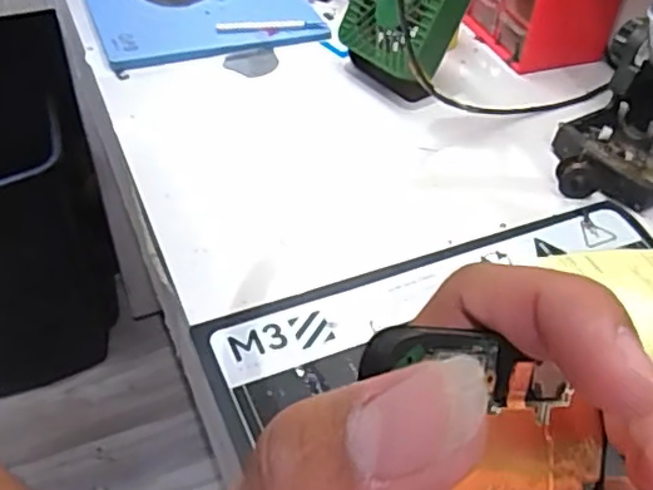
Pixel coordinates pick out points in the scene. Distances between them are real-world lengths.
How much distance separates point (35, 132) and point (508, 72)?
736 mm

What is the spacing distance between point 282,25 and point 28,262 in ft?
2.602

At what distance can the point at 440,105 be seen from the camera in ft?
2.014

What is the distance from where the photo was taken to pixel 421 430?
103 mm

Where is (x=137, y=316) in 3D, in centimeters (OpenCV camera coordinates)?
(-37.2, 14.0, 139.2)

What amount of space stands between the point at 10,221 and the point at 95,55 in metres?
0.608

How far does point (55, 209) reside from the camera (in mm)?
1218

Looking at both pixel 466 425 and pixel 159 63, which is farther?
pixel 159 63

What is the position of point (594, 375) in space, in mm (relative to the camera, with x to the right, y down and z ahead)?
(46, 22, 120)

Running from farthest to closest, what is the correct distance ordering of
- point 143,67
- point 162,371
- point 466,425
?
point 162,371, point 143,67, point 466,425

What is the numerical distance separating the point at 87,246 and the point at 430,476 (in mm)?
1313

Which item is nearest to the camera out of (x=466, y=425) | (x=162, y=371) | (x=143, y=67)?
(x=466, y=425)

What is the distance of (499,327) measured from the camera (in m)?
0.138

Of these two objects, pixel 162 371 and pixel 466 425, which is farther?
pixel 162 371

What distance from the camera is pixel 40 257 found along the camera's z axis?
1.273 metres

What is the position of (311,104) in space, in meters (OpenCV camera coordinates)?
(-0.014, -0.131, 0.654)

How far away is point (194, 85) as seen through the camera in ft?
2.164

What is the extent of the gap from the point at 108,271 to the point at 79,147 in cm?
35.7

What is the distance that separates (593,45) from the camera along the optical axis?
0.663m

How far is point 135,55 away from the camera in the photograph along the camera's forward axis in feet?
2.143

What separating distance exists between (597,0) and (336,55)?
0.242 m

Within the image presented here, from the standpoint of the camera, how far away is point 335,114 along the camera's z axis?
64.9cm
